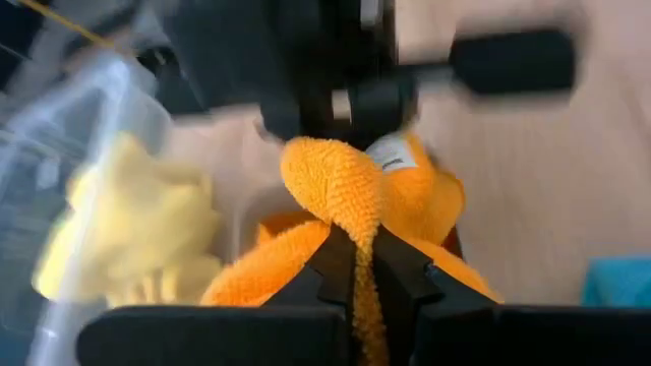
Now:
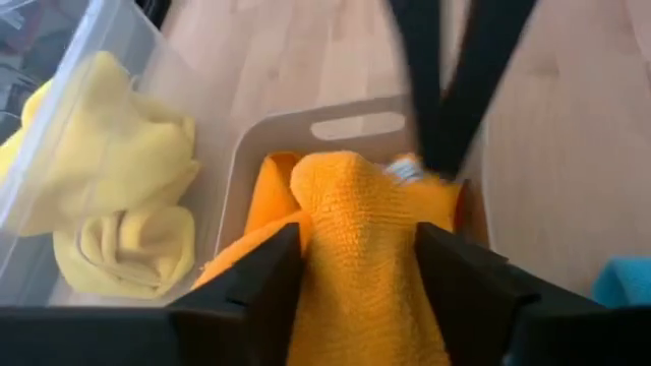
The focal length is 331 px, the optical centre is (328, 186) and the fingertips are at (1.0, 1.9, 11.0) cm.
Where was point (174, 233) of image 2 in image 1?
[206, 280]
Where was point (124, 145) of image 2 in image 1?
[153, 211]
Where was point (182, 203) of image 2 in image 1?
[209, 251]
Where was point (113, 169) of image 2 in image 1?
[145, 233]
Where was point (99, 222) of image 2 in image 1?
[141, 281]
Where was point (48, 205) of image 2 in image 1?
[97, 273]
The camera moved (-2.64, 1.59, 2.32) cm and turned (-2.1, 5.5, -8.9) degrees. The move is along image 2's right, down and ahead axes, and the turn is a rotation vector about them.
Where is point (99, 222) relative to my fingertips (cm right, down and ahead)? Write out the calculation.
In image 1: (141, 281)
Lens distortion: small, but the point shifts too little to triangulate reliably
Depth ≈ 23.0 cm
Right of the camera ≈ -16.1 cm
Down from the camera ≈ 2.5 cm
Offset = (right, down, depth) - fingertips = (-16.1, 2.5, 23.0) - (1.0, 1.9, 11.0) = (-17.1, 0.6, 12.0) cm
Between the fingers? no
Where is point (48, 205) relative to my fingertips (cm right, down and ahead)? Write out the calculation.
In image 1: (97, 273)
Lens distortion: small
With the camera's turn undone = (97, 273) rotated by (2.1, -5.5, 8.9) degrees = (37, 225)
Disparity in y = 225 - 205 = 20 px
Pixels from centre = 225 - 186 = 39 px
Depth = (focal length * move down - pixels from centre * move ahead) / disparity = (331 * 1.59 - 39 * 2.32) / 20 = (526.29 - 90.48) / 20 = 435.81 / 20 = 21.8 cm
Right of the camera ≈ -18.7 cm
Down from the camera ≈ 1.3 cm
Offset = (right, down, depth) - fingertips = (-18.7, 1.3, 21.8) - (1.0, 1.9, 11.0) = (-19.7, -0.6, 10.8) cm
Between the fingers? no
